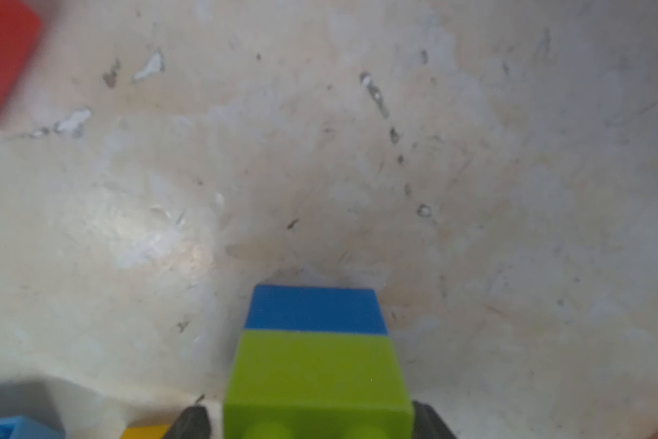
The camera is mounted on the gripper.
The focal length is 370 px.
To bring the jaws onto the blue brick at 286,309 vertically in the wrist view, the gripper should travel 29 millimeters up.
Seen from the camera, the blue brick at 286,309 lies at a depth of 86 millimeters.
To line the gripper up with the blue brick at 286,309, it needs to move 6 millimeters left.
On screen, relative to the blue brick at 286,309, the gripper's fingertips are lower.
